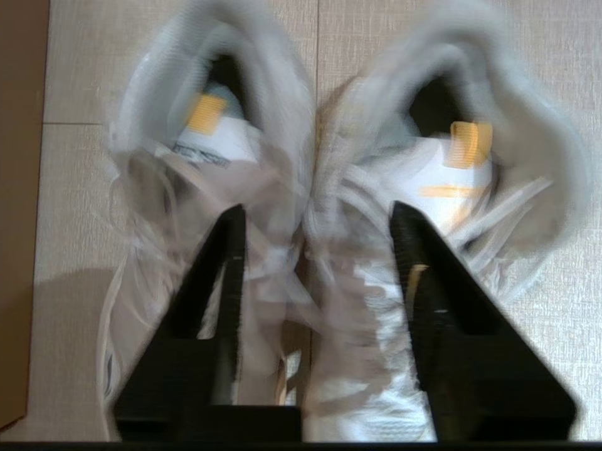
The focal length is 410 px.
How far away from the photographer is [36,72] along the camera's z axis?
283 millimetres

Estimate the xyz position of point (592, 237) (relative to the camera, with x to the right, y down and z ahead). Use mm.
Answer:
(201, 8, 285)

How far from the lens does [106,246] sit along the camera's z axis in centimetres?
28.0

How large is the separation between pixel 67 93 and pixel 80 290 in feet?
0.474

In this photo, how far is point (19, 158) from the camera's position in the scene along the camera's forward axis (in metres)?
0.267

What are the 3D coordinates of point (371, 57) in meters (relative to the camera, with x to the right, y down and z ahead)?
(0.050, -0.122, 0.293)

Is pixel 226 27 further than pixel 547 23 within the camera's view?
No

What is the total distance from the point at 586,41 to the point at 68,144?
38.1 centimetres

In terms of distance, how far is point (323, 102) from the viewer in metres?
0.288

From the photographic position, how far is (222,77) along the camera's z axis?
0.175 m

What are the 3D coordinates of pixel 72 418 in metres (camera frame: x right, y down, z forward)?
(-0.157, 0.132, 0.268)

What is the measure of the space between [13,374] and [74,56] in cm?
22.9

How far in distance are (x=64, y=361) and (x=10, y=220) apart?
103mm

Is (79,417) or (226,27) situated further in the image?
(79,417)

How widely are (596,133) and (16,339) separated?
0.428 meters

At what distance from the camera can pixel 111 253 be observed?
0.279 metres

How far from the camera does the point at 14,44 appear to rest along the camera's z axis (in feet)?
0.854

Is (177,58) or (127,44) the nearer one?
(177,58)

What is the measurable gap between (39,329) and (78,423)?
0.228ft

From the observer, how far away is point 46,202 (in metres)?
0.282

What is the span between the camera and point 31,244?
0.279m
